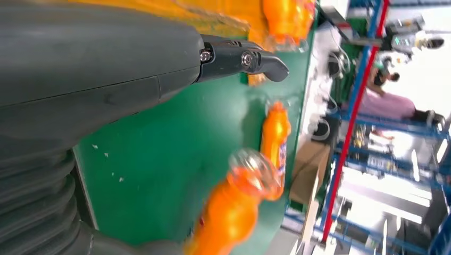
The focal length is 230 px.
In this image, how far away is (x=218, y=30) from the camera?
36.5cm

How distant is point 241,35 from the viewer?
41.3cm

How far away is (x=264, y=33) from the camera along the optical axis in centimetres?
47.2
